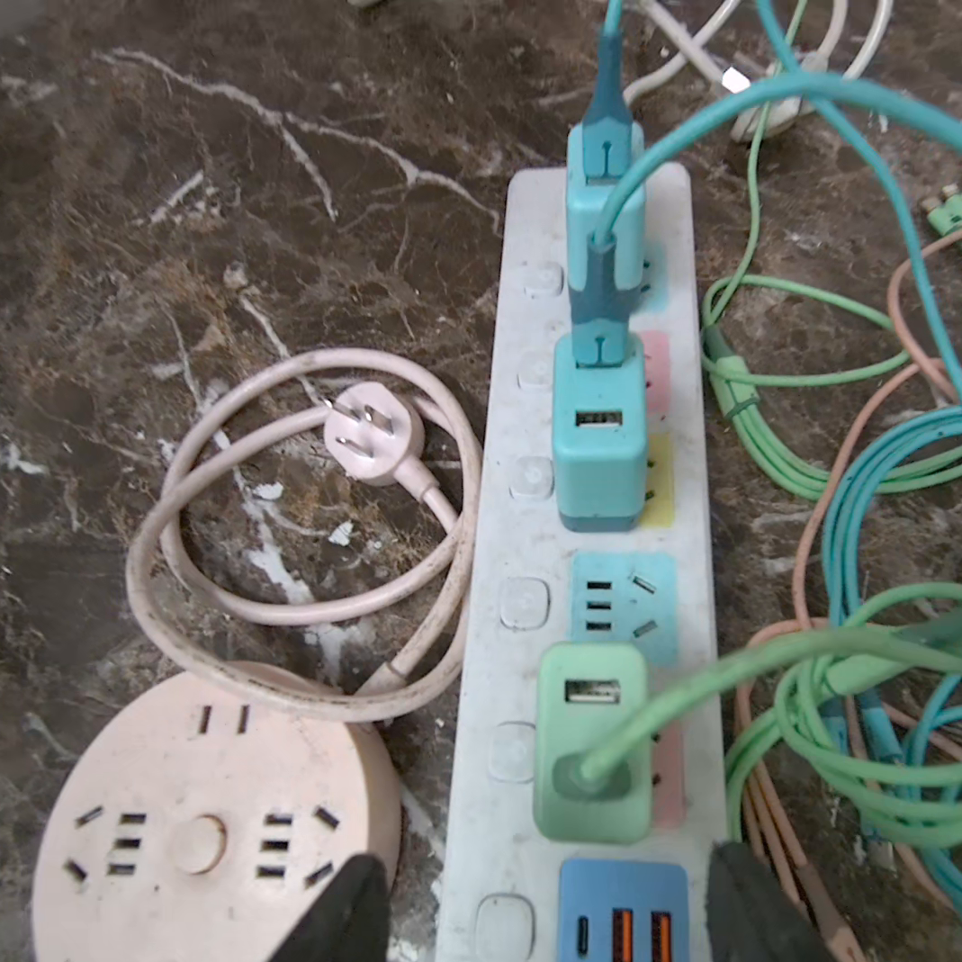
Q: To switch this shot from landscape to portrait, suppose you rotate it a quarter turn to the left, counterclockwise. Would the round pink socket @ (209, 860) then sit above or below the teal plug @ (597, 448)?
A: Below.
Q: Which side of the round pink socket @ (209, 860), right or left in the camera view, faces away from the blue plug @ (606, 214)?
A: Left.
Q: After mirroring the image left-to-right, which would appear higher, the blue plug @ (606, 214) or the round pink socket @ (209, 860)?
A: The blue plug.
